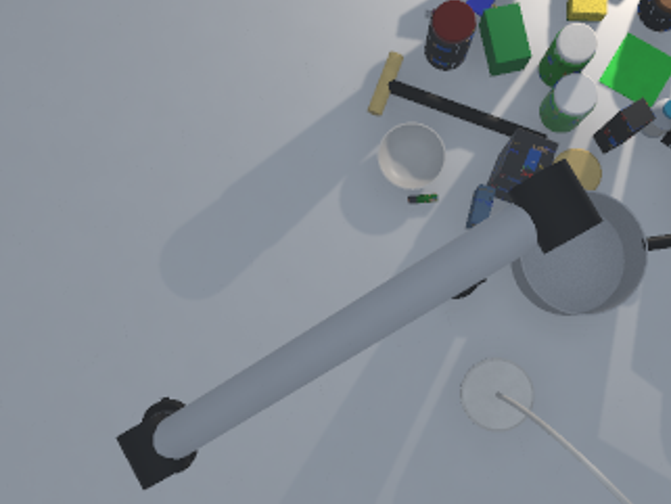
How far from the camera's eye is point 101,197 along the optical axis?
5.263 ft

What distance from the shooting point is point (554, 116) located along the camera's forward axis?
4.952 ft

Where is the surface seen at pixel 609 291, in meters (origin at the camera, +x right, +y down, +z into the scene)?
(0.462, 0.067, 1.557)

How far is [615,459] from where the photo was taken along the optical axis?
5.031 feet

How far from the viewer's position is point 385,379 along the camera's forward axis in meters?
1.56

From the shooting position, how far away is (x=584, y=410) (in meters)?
1.54

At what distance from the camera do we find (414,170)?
5.208 ft

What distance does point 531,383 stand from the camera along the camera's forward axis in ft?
5.04

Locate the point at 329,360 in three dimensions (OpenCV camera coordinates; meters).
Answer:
(-0.006, 0.107, 0.902)

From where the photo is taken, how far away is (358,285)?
5.167 ft

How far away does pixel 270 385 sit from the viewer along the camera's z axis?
92.2 centimetres

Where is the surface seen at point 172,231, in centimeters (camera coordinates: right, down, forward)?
(-28.4, -3.6, 159.4)
